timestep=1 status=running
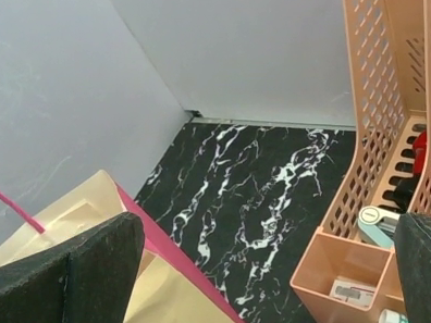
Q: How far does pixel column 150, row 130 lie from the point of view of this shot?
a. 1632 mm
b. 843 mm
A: b.
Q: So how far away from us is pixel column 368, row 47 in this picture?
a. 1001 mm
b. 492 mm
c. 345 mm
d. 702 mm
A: b.
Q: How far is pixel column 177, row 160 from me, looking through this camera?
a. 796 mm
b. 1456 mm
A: a.
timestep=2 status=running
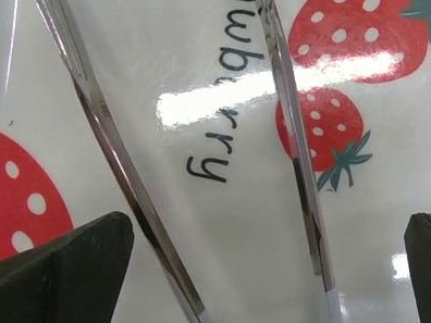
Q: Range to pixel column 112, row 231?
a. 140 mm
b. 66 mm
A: a.
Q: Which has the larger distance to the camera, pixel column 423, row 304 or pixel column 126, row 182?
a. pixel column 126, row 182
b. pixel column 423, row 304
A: a.
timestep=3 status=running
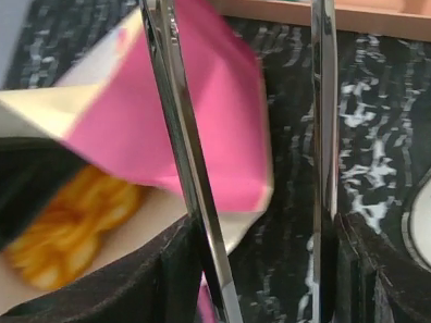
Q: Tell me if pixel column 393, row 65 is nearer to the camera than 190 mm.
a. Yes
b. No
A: b.
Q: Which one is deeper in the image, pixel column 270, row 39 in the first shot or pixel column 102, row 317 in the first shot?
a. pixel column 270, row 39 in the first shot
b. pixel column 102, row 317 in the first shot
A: a.
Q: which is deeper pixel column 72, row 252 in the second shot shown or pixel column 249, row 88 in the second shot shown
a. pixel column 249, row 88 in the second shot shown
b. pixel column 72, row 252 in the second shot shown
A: a.
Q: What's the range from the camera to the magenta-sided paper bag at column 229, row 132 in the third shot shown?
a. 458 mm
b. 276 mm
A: b.
